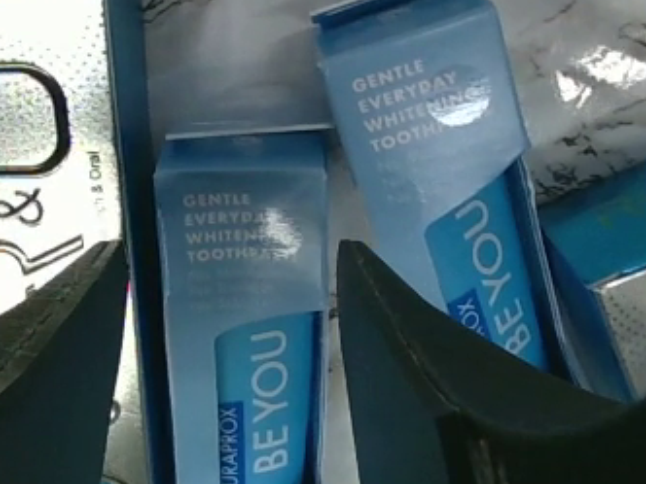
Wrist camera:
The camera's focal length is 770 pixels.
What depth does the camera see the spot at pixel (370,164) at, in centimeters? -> 15.9 centimeters
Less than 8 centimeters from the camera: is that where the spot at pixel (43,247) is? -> no
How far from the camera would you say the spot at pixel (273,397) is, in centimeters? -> 19.6 centimeters
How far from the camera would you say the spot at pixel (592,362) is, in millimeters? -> 197 millimeters
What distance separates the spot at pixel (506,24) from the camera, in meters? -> 0.180 meters
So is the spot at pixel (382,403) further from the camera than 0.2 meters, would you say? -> no
